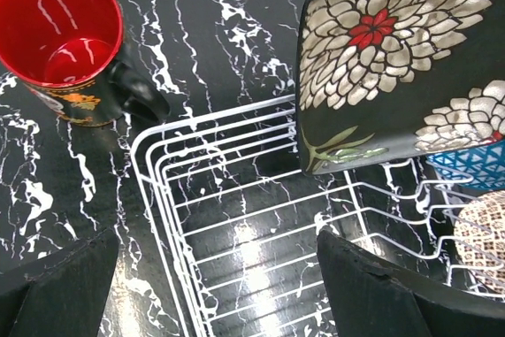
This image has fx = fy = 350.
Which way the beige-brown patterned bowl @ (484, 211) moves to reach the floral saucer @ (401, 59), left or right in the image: left.
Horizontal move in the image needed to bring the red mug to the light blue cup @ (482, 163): right.
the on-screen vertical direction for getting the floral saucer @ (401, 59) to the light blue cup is down
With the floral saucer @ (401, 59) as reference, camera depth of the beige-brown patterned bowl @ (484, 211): farther.
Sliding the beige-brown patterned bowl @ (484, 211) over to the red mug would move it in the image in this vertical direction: up.
